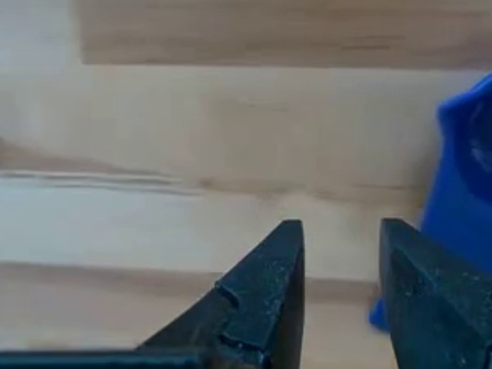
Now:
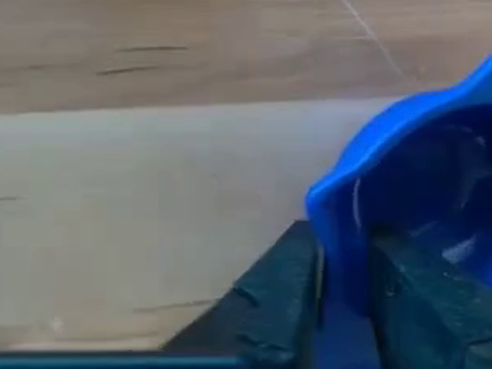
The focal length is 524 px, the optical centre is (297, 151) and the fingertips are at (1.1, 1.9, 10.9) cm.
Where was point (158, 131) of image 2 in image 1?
[371, 82]
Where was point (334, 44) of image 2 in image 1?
[484, 37]
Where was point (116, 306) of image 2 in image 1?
[336, 180]
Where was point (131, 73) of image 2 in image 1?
[358, 49]
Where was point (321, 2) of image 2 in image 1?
[478, 13]
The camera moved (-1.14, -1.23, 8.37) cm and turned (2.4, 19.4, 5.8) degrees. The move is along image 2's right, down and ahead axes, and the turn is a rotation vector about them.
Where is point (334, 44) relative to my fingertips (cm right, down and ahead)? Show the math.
Same point in image 1: (484, 37)
Lens distortion: small
With the camera's turn undone = (484, 37) rotated by (-2.4, -19.4, -5.8) degrees = (288, 57)
Shift in x = 288 - 334 = -46 px
Pixels from centre = 288 - 297 = -9 px
Depth = (focal length · move right - pixels from centre · move ahead) / shift = (524 · (-1.14) - (-9) · 8.37) / (-46) = (-597.36 - (-75.33)) / (-46) = -522.03 / (-46) = 11.3 cm
Right of the camera = (x - centre x) · depth / focal length = (334 - 297) · 11.3 / 524 = 0.8 cm
Down from the camera = (y - centre y) · depth / focal length = (44 - 151) · 11.3 / 524 = -2.3 cm
From the fingertips = (right, down, depth) - fingertips = (0.8, -2.3, 11.3) - (1.1, 1.9, 10.9) = (-0.3, -4.2, 0.4) cm
Is that point where the fingertips would close? no
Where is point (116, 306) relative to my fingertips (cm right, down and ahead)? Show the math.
Same point in image 1: (336, 180)
Lens distortion: small
With the camera's turn undone = (336, 180) rotated by (-2.4, -19.4, -5.8) degrees = (159, 209)
Shift in y = 209 - 306 = -97 px
Pixels from centre = 209 - 151 = 58 px
Depth = (focal length · move down - pixels from centre · move ahead) / shift = (524 · (-1.23) - 58 · 8.37) / (-97) = (-644.52 - 485.46) / (-97) = -1129.98 / (-97) = 11.6 cm
Right of the camera = (x - centre x) · depth / focal length = (116 - 297) · 11.6 / 524 = -4.0 cm
Down from the camera = (y - centre y) · depth / focal length = (306 - 151) · 11.6 / 524 = 3.4 cm
From the fingertips = (right, down, depth) - fingertips = (-4.0, 3.4, 11.6) - (1.1, 1.9, 10.9) = (-5.1, 1.5, 0.7) cm
Is that point where the fingertips would close? no
